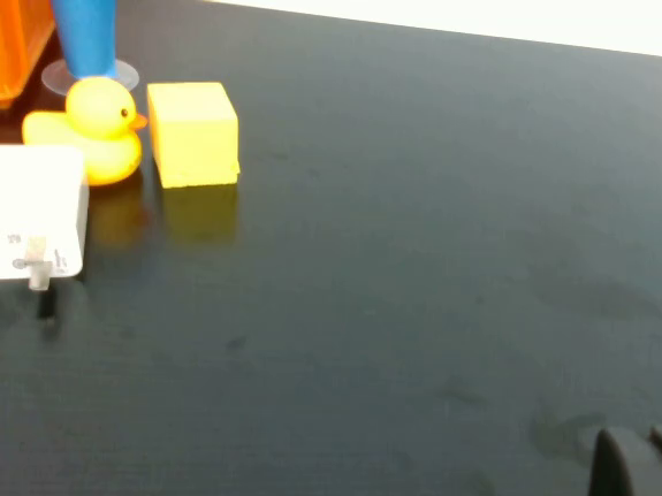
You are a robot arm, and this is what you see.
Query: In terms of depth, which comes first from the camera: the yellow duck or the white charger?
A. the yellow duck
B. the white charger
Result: B
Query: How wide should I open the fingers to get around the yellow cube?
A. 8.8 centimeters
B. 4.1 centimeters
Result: B
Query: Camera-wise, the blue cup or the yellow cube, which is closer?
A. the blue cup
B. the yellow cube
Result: B
